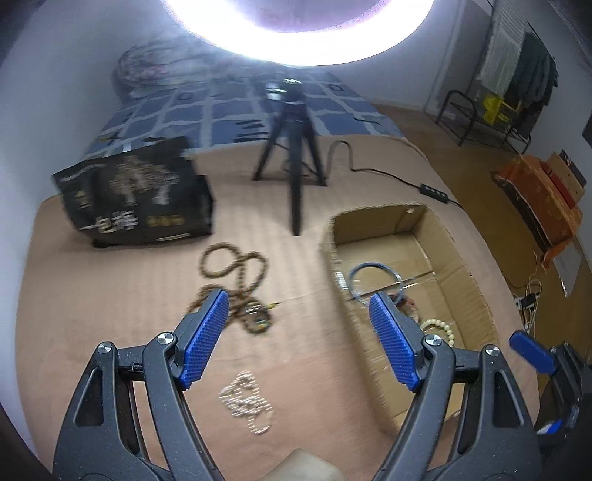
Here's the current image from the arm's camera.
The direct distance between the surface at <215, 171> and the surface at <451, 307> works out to 448 mm.
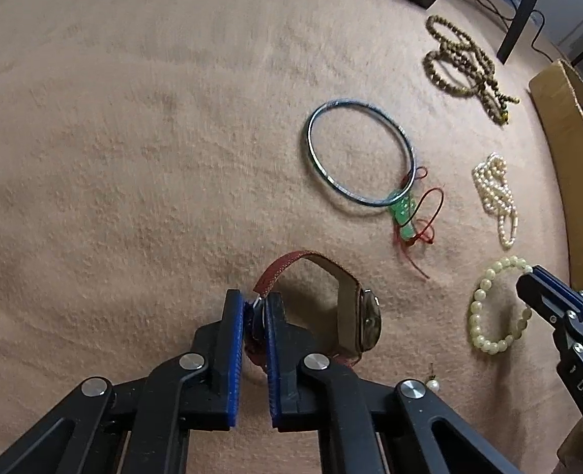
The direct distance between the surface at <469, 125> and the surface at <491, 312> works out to 142 mm.
